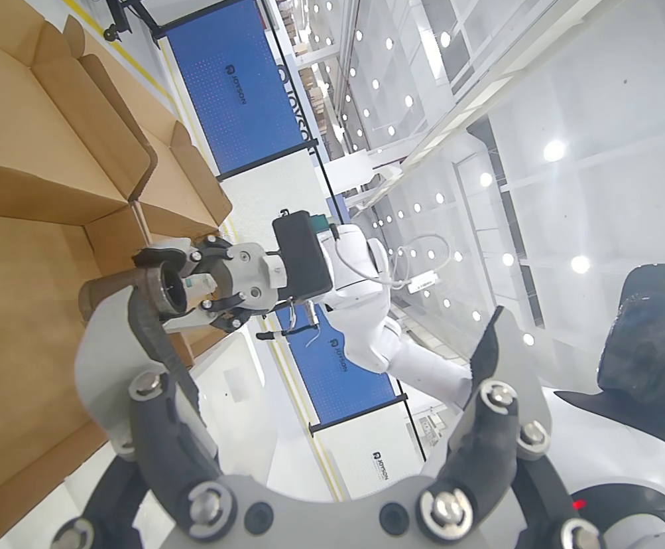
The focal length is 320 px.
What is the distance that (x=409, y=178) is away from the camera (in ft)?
20.391

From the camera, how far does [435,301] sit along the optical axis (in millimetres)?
6548

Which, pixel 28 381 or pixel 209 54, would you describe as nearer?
pixel 28 381

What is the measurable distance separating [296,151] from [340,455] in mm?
3694

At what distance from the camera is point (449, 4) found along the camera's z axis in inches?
154.08

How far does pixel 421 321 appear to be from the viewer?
6.633m

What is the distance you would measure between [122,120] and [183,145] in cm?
34.5

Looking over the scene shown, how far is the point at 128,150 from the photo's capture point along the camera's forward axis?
0.378 m

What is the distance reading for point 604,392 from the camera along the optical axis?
0.475 metres

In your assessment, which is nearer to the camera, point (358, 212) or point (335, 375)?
point (335, 375)

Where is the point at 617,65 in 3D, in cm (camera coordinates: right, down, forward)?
(252.0, -185.6, 268.4)

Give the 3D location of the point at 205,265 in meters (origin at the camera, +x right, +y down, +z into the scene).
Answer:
(-0.126, -0.009, 0.315)

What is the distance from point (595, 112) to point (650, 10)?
0.888 m

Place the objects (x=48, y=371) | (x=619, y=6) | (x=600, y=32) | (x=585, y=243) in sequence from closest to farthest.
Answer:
(x=48, y=371)
(x=619, y=6)
(x=600, y=32)
(x=585, y=243)

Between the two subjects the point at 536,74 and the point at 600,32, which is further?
the point at 536,74

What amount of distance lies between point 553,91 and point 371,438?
4.289 metres

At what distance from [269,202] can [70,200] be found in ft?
12.515

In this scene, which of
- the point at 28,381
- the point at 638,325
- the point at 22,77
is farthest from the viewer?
the point at 638,325

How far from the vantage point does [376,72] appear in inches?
222.34

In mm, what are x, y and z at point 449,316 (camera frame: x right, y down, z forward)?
(2325, 840, 6225)

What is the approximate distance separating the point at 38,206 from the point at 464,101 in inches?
169.39

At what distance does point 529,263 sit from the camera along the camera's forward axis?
4.162 m

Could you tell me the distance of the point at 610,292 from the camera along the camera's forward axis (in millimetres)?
3251
